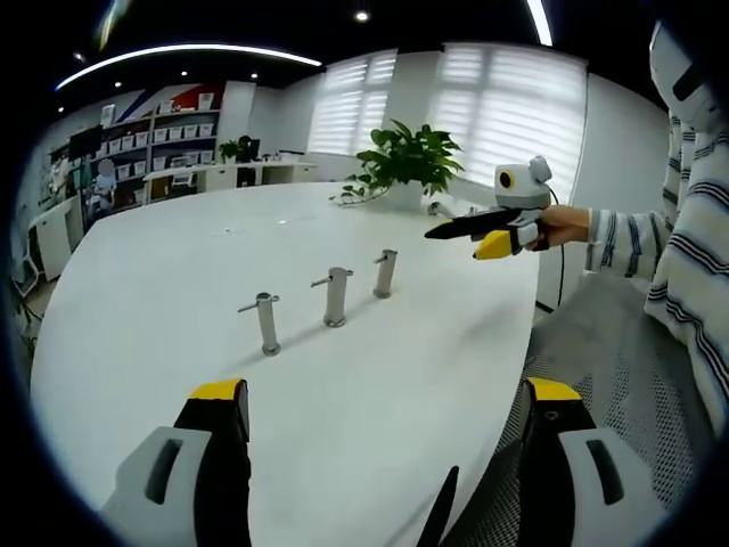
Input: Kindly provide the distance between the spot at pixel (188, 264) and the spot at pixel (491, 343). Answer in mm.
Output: 478
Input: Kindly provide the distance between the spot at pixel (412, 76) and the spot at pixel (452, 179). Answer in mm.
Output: 1535
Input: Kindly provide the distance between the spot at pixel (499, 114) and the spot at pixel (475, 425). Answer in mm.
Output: 2720
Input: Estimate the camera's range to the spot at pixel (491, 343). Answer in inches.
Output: 11.2
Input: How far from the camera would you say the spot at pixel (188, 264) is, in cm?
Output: 30.7
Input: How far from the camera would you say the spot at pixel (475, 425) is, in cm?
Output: 17.5
